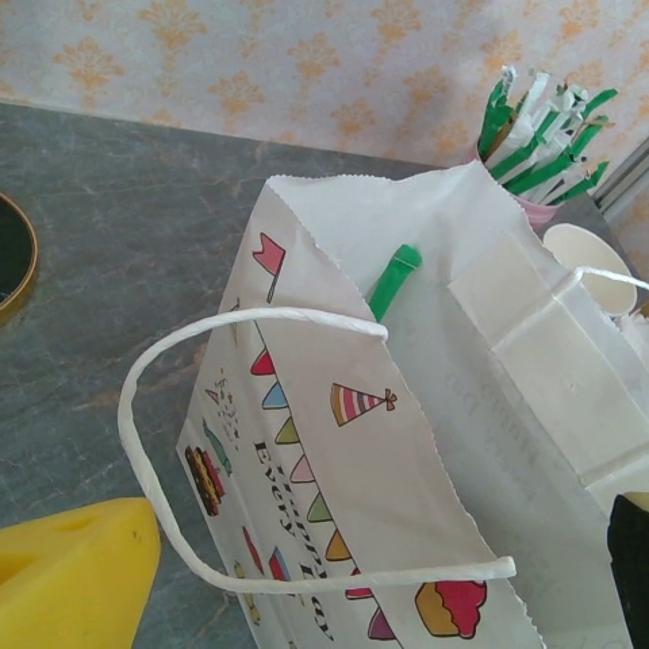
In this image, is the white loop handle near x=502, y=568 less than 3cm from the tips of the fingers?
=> No.
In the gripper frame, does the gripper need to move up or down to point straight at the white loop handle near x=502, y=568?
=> Down.
